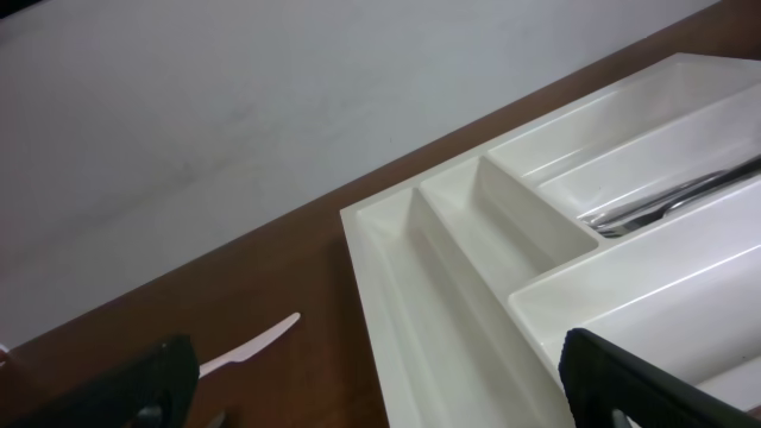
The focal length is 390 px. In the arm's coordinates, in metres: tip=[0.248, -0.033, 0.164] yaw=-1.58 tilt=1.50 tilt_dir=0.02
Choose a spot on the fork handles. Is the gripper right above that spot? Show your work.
Fork handles: at (666, 199)
Where the gripper would land: below the image
Error right in the image ≈ 0.201 m
Error up in the image ≈ 0.229 m
Image right, in the arm's axes = (cos(yaw), sin(yaw)) = (cos(-1.58), sin(-1.58)) = (-0.009, -1.000)
Image up, in the arm's axes = (-sin(yaw), cos(yaw)) = (1.000, -0.009)
Move = error right * image right + error up * image up = 0.201 * (-0.009, -1.000) + 0.229 * (1.000, -0.009) = (0.227, -0.203) m
New position = tip + move = (0.248, -0.033) + (0.227, -0.203) = (0.475, -0.236) m
Distance to move = sqrt(0.227^2 + (-0.203)^2) = 0.305 m
Lined up (within 0.02 m)? 0.305 >= 0.02, so no
